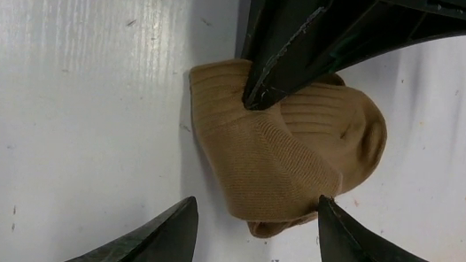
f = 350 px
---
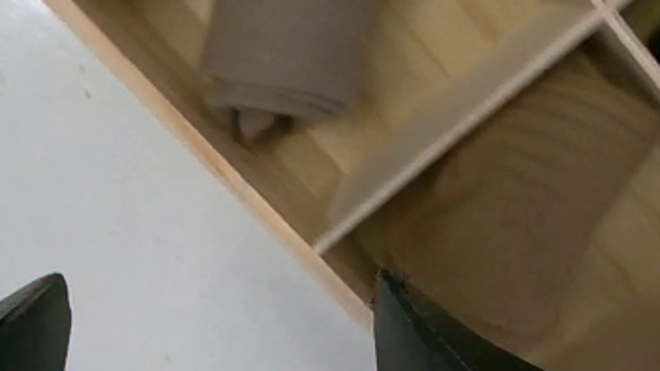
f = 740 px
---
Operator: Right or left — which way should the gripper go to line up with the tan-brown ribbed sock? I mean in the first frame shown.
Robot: Right
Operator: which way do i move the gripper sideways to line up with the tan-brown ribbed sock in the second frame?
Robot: Right
